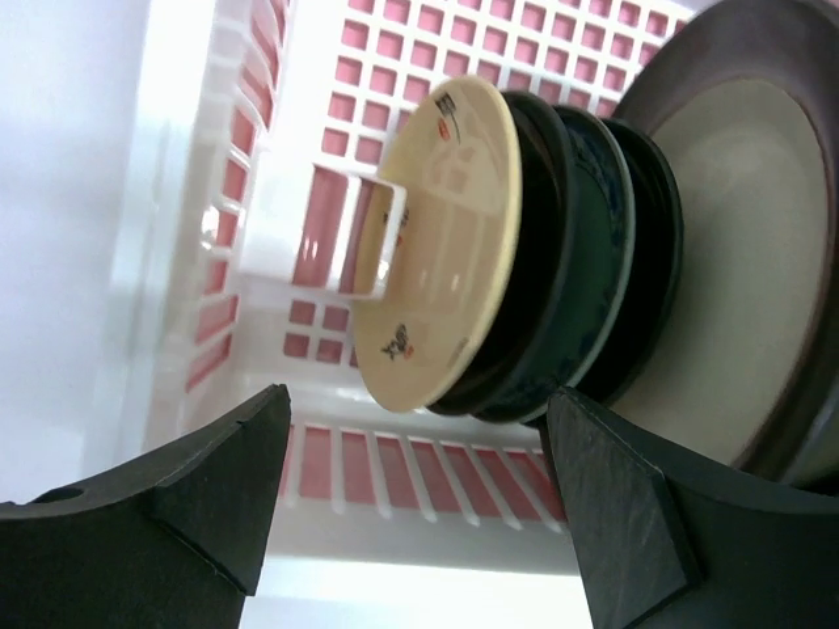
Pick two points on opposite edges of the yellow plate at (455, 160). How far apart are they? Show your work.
True size ~ 14.2 cm
Opposite edges: (408, 411), (473, 78)
Size in pixels = sqrt((473 - 408)**2 + (411 - 78)**2) = 339 px
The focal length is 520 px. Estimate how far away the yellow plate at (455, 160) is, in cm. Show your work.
Depth = focal length * true size / size in pixels = 520 * 14.2 / 339 = 21.8 cm
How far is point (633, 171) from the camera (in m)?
0.201
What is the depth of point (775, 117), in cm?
17.1
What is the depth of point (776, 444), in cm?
13.3
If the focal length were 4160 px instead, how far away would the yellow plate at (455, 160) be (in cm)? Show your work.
Depth = focal length * true size / size in pixels = 4160 * 14.2 / 339 = 174.3 cm
